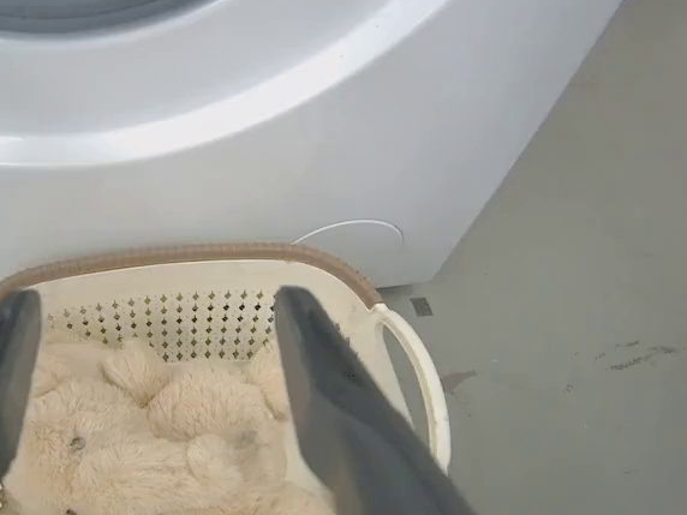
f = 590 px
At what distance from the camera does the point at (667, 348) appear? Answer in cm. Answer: 66.1 centimeters
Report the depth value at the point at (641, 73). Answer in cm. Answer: 92.4 centimeters
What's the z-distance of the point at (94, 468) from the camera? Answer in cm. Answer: 32.3 centimeters
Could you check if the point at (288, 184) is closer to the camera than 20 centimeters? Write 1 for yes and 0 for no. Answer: 0
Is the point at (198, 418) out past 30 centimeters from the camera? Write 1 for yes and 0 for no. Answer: 1
